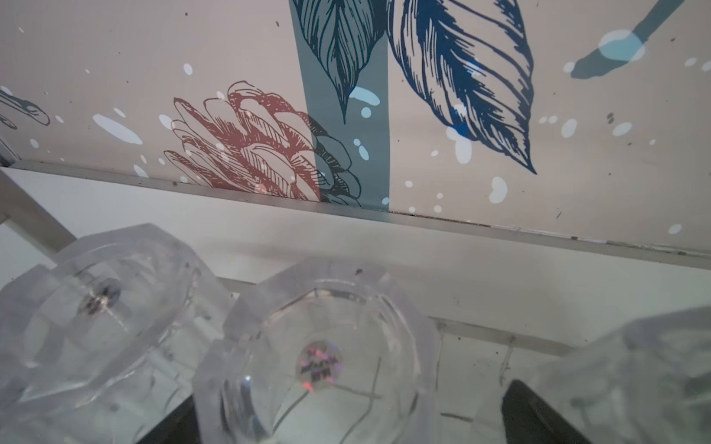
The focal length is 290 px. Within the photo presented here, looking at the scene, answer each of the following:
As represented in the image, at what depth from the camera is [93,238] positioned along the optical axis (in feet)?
0.39

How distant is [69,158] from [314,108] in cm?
43.0

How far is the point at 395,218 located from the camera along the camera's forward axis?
13.15 inches

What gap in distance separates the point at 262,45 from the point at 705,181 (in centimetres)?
40.3

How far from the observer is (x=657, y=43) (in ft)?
0.65

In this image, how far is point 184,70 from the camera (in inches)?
12.46

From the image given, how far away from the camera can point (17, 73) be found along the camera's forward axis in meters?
0.38

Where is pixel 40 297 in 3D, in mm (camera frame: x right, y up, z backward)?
(-107, -24, -103)

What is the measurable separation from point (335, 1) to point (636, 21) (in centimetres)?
21.4

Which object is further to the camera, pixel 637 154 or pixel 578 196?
pixel 578 196

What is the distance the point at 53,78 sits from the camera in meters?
0.37

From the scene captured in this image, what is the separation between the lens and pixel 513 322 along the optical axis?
22.6cm

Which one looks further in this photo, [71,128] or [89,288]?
[71,128]

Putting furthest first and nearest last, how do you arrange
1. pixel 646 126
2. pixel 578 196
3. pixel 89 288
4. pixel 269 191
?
pixel 269 191, pixel 578 196, pixel 646 126, pixel 89 288

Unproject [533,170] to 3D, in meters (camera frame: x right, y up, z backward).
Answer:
(0.171, 0.046, -0.275)

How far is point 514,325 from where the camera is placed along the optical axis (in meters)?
0.22

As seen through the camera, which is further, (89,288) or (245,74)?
(245,74)

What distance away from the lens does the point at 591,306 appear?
229 millimetres

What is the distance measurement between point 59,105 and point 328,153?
14.65 inches

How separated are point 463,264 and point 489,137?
0.369 ft

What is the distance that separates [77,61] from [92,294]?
380 millimetres

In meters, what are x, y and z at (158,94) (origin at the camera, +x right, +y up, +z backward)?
(-0.224, 0.136, -0.345)

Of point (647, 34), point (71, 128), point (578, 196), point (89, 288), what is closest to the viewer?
point (89, 288)
